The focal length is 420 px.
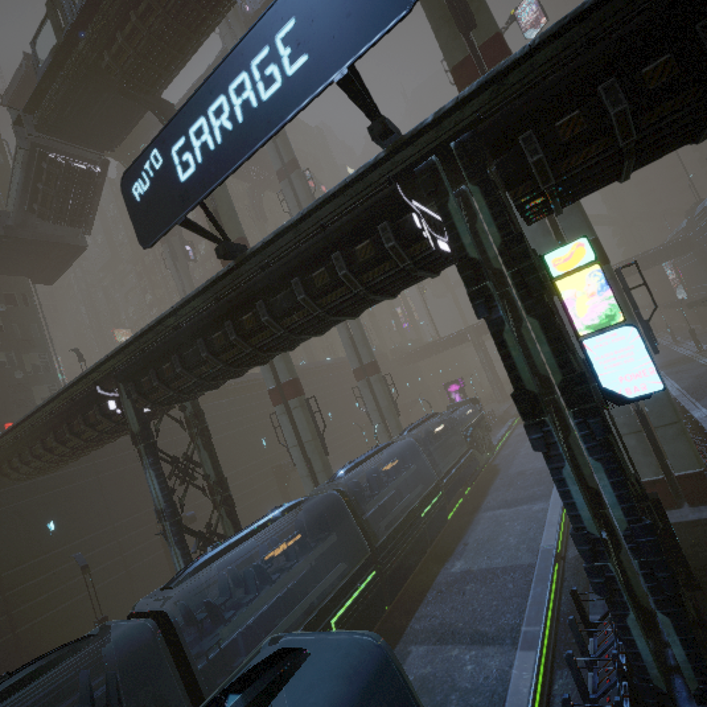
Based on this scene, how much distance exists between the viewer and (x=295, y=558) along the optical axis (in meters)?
13.6

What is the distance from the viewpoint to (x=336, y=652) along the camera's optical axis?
568 cm

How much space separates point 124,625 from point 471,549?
1633 centimetres

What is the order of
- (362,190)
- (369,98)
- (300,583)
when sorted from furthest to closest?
1. (300,583)
2. (362,190)
3. (369,98)

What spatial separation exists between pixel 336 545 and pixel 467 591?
573 centimetres

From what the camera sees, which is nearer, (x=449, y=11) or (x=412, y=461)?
(x=449, y=11)

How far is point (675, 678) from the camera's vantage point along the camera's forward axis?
905 cm

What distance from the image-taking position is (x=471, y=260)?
30.2ft

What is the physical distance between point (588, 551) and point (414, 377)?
214 feet

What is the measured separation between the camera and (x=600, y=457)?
27.5 feet

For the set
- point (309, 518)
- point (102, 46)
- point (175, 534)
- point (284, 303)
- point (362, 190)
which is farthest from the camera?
point (102, 46)

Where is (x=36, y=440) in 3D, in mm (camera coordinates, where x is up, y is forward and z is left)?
(-4100, 18814, 14891)

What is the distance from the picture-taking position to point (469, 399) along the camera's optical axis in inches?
1373

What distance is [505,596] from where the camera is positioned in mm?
16042

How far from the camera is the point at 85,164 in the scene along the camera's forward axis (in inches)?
1078

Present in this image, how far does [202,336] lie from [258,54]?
302 inches

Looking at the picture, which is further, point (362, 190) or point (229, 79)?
point (362, 190)

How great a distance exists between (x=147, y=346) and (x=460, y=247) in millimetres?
11081

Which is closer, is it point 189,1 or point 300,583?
point 300,583

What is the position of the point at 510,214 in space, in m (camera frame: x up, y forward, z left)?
(3.10, 9.83, -3.50)

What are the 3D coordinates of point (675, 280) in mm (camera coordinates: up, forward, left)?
(11338, 70448, -50603)

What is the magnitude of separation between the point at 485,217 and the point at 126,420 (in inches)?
585

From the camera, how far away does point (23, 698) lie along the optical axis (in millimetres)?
18977
